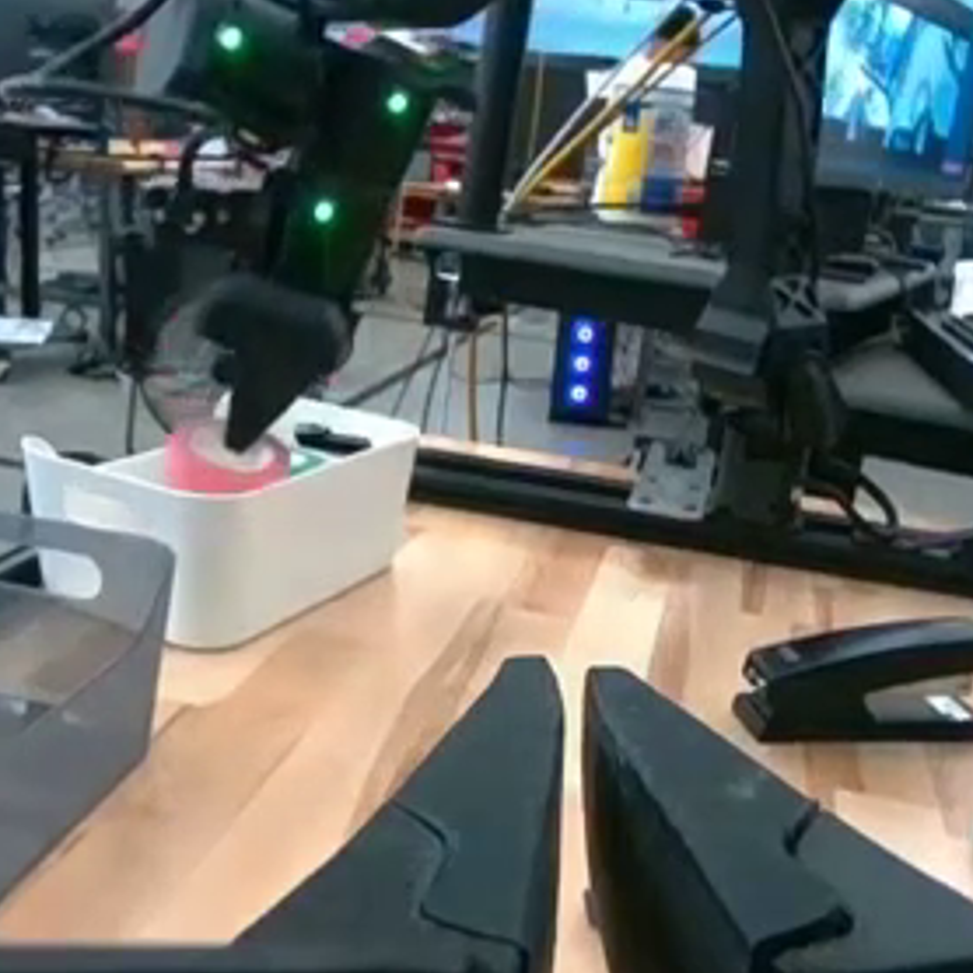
Question: Would taping a card over the right half of the image leave the dark stapler mostly uncovered?
A. yes B. no
Answer: B. no

Question: Which way must the camera pan, left or right, for the dark stapler to leave the frame without ever passing the middle?
A. left B. right
Answer: A. left

